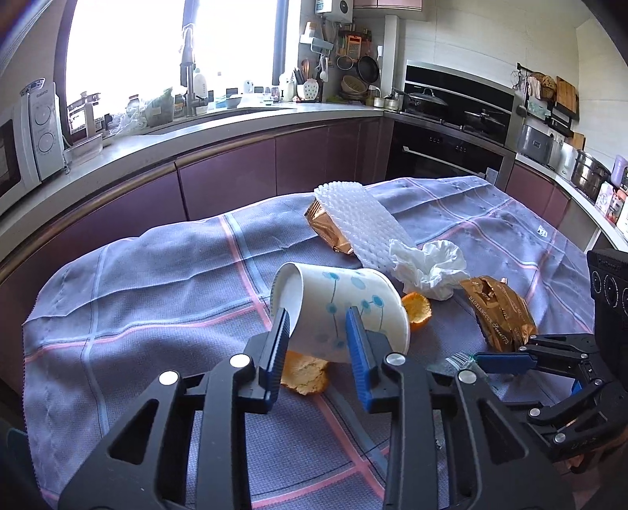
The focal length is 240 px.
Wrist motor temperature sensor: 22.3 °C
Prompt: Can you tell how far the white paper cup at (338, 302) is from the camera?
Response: 0.118 m

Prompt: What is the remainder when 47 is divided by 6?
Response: The remainder is 5.

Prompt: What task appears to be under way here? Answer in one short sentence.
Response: It looks like litter is being cleared off a table.

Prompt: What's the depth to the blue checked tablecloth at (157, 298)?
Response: 0.180 m

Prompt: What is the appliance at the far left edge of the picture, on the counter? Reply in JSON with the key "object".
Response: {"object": "microwave"}

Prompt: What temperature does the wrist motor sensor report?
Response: 22.3 °C

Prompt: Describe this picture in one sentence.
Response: Black gripper fingers with blue tips reach toward a tipped-over cup, orange peel and crumpled wrappers on a checked tablecloth in a kitchen.

